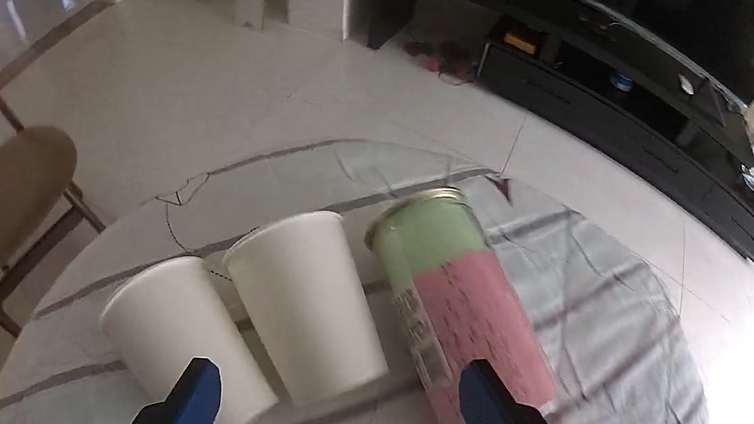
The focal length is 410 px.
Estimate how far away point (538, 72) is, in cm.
121.8
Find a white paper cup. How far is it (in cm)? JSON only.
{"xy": [295, 277], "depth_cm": 19.8}
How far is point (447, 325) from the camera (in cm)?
19.3
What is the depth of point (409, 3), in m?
1.575
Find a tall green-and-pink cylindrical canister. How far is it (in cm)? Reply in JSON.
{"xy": [454, 299], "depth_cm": 19.5}
